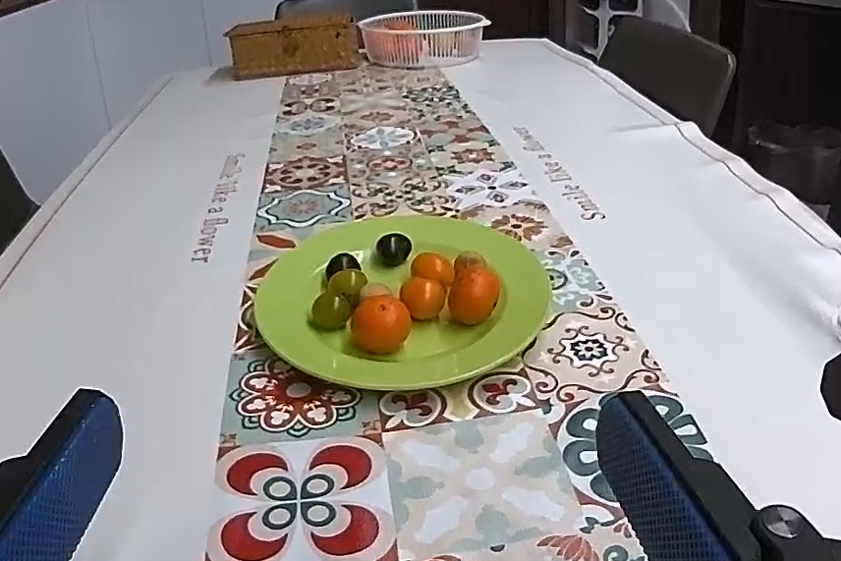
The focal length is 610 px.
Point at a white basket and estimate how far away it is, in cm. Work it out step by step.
Location: (401, 39)
Endpoints: (363, 38), (480, 38)
Apparent size = 480 − 363 = 117 px
Physical size ≈ 23.4 cm
Distance from the camera = focal length × physical size ÷ apparent size = 610 × 23.4 ÷ 117 = 122.0 cm
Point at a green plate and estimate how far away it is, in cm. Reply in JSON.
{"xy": [439, 355], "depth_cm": 39.3}
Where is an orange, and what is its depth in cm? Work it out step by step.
Location: (378, 323)
Endpoints: (350, 324), (411, 324)
Apparent size = 411 − 350 = 61 px
Physical size ≈ 4.0 cm
Distance from the camera = focal length × physical size ÷ apparent size = 610 × 4.0 ÷ 61 = 40.0 cm
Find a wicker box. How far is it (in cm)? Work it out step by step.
Location: (308, 44)
Endpoints: (230, 51), (358, 39)
Apparent size = √((358 − 230)² + (51 − 39)²) = 129 px
Physical size ≈ 25.4 cm
Distance from the camera = focal length × physical size ÷ apparent size = 610 × 25.4 ÷ 129 = 120.1 cm
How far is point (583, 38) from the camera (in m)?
2.301
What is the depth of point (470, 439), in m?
0.336
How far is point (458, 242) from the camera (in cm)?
50.8
